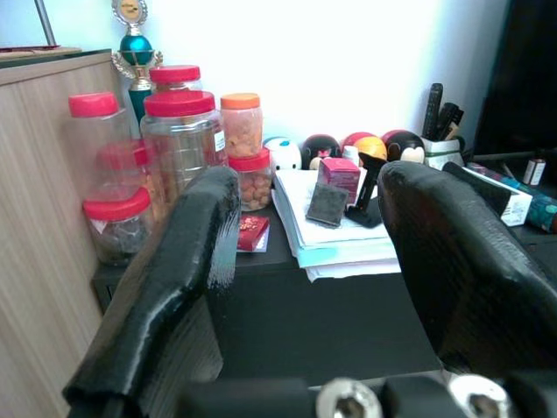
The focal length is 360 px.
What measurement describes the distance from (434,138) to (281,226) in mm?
511

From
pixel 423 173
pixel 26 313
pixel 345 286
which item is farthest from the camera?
pixel 345 286

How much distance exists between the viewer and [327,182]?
0.658 meters

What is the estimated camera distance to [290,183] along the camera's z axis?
2.432ft

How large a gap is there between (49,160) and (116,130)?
0.102 metres

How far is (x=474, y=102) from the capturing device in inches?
36.76

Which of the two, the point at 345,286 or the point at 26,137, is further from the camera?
the point at 345,286

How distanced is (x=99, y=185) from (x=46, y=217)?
0.336 feet

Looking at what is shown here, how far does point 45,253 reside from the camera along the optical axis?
0.461 m

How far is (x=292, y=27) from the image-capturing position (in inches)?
32.19

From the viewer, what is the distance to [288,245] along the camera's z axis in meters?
0.649

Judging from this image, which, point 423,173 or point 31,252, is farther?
point 31,252

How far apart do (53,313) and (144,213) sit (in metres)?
0.192

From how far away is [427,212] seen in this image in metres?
0.070

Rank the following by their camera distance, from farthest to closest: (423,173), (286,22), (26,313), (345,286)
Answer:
(286,22) > (345,286) > (26,313) > (423,173)

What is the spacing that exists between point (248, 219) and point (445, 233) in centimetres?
62.1

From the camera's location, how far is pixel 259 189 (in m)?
0.756

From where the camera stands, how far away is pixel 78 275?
0.538 m

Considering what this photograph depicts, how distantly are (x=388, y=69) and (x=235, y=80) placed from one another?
14.94 inches

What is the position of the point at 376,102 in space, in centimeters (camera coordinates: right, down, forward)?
(24.9, -27.3, 91.1)

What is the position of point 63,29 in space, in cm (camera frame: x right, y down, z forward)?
(-46.9, -39.2, 76.8)

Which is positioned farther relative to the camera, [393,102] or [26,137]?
[393,102]

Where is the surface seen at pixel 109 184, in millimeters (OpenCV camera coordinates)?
(-268, -39, 560)
